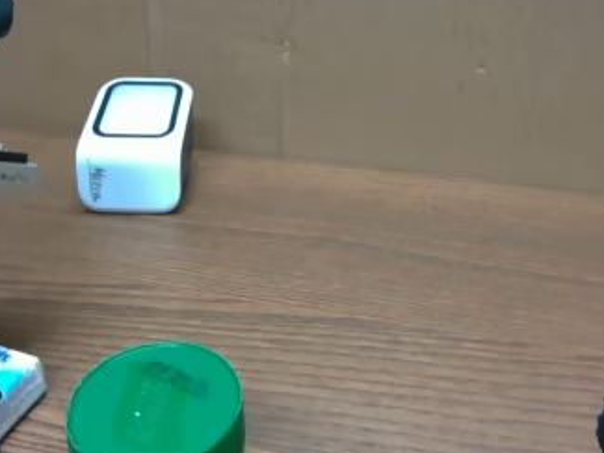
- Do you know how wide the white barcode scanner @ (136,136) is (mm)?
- The real width of the white barcode scanner @ (136,136) is roughly 93 millimetres.
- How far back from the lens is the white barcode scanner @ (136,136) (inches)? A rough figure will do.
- The distance between the lens and the white barcode scanner @ (136,136) is 21 inches.
